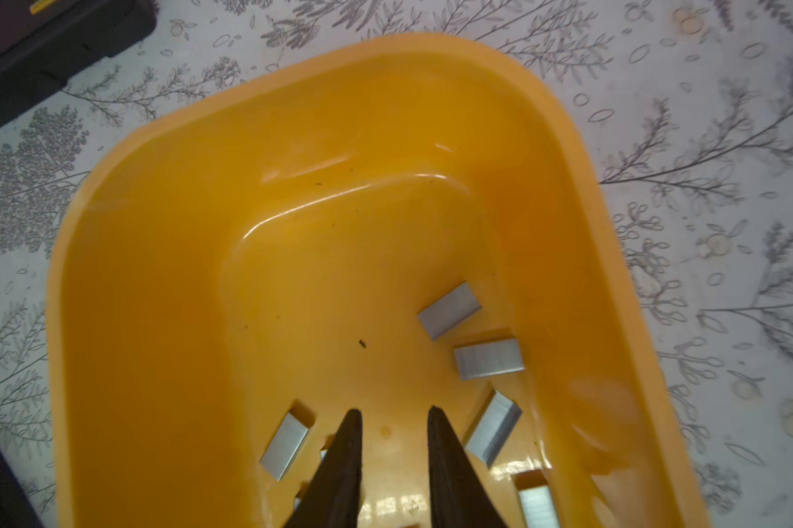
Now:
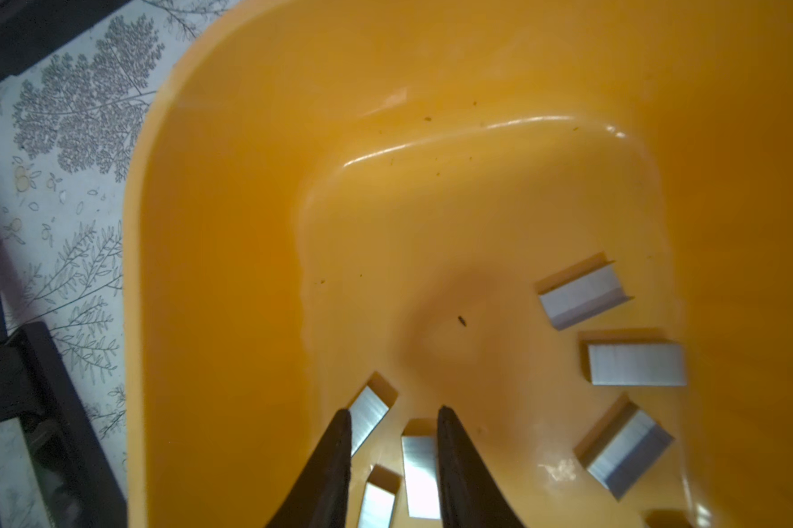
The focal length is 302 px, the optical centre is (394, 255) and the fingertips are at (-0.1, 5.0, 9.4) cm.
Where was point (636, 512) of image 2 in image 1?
[507, 476]
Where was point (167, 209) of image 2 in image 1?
[87, 292]
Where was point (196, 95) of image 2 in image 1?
[107, 198]
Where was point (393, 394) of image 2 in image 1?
[312, 416]
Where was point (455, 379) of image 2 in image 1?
[361, 394]
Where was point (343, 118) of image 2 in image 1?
[245, 192]
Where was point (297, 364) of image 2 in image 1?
[225, 404]
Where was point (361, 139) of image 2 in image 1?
[268, 204]
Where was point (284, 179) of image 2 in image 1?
[201, 245]
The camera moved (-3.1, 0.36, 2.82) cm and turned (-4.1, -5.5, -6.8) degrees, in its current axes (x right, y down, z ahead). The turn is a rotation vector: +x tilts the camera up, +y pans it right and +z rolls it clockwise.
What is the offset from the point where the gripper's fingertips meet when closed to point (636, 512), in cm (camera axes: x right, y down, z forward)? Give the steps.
Same point in image 1: (507, 476)
Lens distortion: small
Without the rotation = (507, 476) rotated by (4.1, 5.5, 6.8) degrees = (509, 465)
Parallax in x = 509 - 636 = -127 px
Pixels from centre = 509 - 394 = 115 px
Depth = (focal length · move right - pixels from centre · move ahead) / parallax = (302 · (-3.1) - 115 · 2.82) / (-127) = (-936.2 - 324.3) / (-127) = -1260.5 / (-127) = 9.9 cm
Right of the camera ≈ 8.0 cm
Down from the camera ≈ 8.0 cm
From the fingertips = (right, down, depth) - fingertips = (8.0, 8.0, 9.9) - (-0.1, 5.0, 9.4) = (8.1, 3.0, 0.5) cm
Is that point where the fingertips would close? no
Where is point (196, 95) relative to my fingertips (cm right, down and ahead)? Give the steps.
Same point in image 1: (107, 198)
Lens distortion: small, but non-square pixels can throw off triangulation
Depth ≈ 7.8 cm
Right of the camera ≈ -5.1 cm
Down from the camera ≈ -3.9 cm
From the fingertips = (right, down, depth) - fingertips = (-5.1, -3.9, 7.8) - (-0.1, 5.0, 9.4) = (-5.0, -8.9, -1.6) cm
Is that point where the fingertips would close? no
